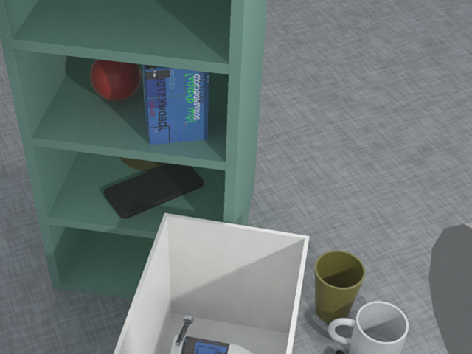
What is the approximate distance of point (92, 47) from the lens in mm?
878

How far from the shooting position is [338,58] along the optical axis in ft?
5.625

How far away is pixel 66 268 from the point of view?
1.217m

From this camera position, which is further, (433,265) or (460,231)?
(433,265)

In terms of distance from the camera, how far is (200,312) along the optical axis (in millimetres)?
1158

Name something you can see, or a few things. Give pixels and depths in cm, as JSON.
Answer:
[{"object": "cup", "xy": [338, 276], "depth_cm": 117.8}, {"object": "mug", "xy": [377, 327], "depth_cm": 114.5}]

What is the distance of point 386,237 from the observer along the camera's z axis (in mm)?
1312

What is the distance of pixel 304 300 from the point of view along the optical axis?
1.204 metres

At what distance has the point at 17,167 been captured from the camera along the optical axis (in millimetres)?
1409

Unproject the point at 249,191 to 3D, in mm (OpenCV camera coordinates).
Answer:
(23, 25, 1281)

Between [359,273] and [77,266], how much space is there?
45.2 cm

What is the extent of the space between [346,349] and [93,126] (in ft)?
1.654

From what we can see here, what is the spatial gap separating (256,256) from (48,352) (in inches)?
13.76

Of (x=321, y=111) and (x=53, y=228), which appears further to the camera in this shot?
(x=321, y=111)

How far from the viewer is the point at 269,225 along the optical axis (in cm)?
132.3

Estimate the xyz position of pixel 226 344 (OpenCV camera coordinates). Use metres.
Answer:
(-0.014, 0.242, 1.087)

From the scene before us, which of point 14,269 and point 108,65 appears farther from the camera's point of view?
point 14,269

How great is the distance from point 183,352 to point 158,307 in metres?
0.077
